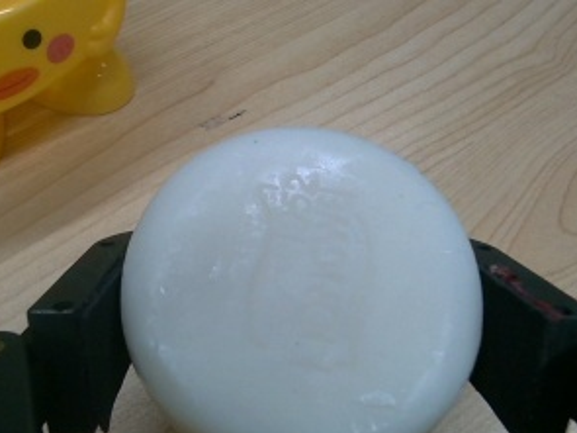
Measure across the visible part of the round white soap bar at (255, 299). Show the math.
Physical span ≈ 6.2 cm
Opposite edges: (122, 299), (480, 299)
Span in pixels = 480 - 122 = 358 px
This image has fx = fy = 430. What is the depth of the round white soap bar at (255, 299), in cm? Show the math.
Distance = focal length × physical span / span in pixels = 430 × 6.2 / 358 = 7.4 cm
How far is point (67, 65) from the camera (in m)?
0.134
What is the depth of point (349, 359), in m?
0.066
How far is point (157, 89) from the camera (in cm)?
17.5
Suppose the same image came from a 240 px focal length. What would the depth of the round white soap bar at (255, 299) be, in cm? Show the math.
Distance = focal length × physical span / span in pixels = 240 × 6.2 / 358 = 4.2 cm
